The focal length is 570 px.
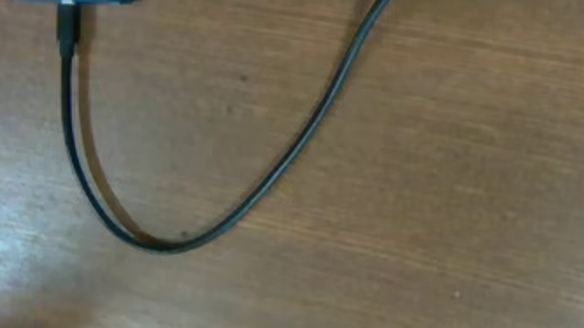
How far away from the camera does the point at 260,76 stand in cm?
28.3

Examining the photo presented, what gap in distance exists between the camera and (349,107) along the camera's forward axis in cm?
26.9

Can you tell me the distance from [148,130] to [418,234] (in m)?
0.146

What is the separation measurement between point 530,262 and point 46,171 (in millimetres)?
254

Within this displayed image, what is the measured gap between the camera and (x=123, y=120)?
1.011 ft

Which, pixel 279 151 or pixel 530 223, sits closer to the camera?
pixel 530 223

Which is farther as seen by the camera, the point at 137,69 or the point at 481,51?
the point at 137,69

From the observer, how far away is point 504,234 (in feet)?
0.818

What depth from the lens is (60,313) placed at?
0.329m

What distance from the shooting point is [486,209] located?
25.1cm

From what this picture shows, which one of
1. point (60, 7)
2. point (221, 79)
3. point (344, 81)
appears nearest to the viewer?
point (344, 81)

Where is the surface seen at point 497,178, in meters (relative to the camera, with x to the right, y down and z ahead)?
(0.093, 0.006, 0.249)

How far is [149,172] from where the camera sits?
0.305 meters

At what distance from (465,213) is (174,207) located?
147mm

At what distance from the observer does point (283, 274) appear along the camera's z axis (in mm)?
286

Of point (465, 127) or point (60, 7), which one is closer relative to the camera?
point (465, 127)

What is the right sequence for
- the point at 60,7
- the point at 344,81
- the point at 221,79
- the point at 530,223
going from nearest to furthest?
1. the point at 530,223
2. the point at 344,81
3. the point at 221,79
4. the point at 60,7

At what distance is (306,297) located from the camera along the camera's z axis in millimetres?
283

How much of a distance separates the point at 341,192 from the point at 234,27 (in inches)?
3.71

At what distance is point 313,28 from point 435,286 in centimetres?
13.4

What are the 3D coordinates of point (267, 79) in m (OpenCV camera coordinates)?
(-0.010, -0.040, 0.282)

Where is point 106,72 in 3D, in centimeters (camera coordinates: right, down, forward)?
(-9.2, -4.5, 30.9)

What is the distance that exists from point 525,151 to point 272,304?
0.144 meters
